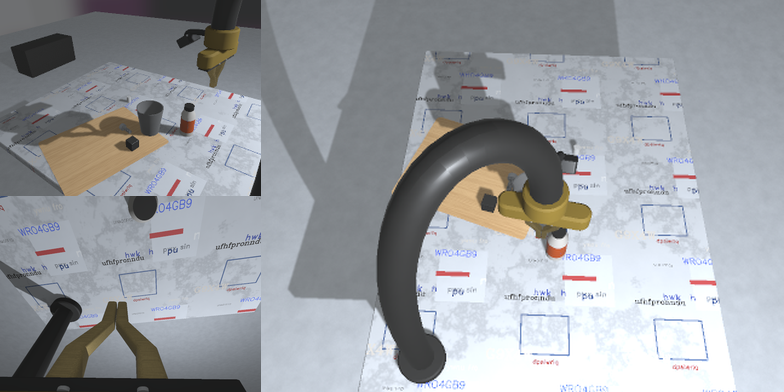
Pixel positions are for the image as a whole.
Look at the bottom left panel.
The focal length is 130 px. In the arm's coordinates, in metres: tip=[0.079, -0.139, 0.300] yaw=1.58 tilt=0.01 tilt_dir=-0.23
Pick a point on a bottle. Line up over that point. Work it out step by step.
Bottle: pixel (142, 208)
Spot straight below the gripper: (125, 243)
Gap right in the image: about 0.026 m
Gap up in the image: about 0.072 m
Image right, in the arm's axes = (cos(yaw), sin(yaw)) = (cos(1.58), sin(1.58)) = (-0.009, 1.000)
Image up, in the arm's axes = (-sin(yaw), cos(yaw)) = (-1.000, -0.009)
Move = gap right * image right + gap up * image up = 0.026 * (-0.009, 1.000) + 0.072 * (-1.000, -0.009) = (-0.072, 0.025) m
Target = tip + move = (0.079, -0.139) + (-0.072, 0.025) = (0.007, -0.114) m
Length of the move = sqrt((-0.072)^2 + 0.025^2) = 0.076 m
Lined up to begin with (within 0.02 m)? 0.076 >= 0.02, so no
